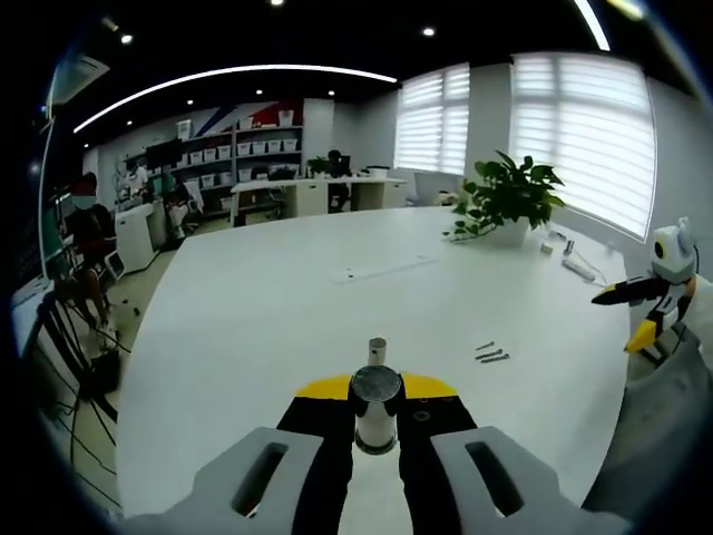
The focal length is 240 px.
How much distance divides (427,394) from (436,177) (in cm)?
185.2

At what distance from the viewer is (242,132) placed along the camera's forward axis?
3.677m

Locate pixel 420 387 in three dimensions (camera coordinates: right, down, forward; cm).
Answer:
(2.0, 4.8, 8.9)

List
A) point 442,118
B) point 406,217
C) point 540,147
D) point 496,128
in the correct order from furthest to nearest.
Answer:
1. point 442,118
2. point 496,128
3. point 540,147
4. point 406,217

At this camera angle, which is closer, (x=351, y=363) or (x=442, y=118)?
(x=351, y=363)

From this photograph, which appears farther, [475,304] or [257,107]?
[257,107]

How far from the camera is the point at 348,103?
460.7cm

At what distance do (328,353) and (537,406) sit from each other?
0.995 feet

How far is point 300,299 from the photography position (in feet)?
1.421

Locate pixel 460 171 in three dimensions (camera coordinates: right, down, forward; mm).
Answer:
(1206, -1365, 2832)

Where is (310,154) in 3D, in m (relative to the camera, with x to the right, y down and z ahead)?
(-1.333, -2.569, 4.592)

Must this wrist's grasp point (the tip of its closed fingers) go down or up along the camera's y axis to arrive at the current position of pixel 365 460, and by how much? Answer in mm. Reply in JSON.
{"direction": "down", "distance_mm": 127}

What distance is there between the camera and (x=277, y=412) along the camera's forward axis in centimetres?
21.9

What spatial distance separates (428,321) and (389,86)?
5.022 meters

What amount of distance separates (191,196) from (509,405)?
4741 mm

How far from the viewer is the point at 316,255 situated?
0.619 meters

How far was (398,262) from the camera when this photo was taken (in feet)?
1.975

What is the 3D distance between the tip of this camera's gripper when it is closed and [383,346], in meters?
0.136

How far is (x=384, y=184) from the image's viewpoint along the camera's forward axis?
3039 millimetres

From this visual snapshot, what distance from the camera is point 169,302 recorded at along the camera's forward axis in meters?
0.371

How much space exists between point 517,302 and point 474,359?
0.226 meters

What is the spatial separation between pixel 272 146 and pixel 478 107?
12.848ft

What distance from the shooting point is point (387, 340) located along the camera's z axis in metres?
0.347

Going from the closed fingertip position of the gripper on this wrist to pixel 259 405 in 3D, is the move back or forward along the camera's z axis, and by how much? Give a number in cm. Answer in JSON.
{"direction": "forward", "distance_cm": 10.8}

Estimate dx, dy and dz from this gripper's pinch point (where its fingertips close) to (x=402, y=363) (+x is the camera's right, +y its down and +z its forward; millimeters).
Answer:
(39, 67, 188)

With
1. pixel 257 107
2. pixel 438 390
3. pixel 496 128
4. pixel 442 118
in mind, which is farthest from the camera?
pixel 257 107
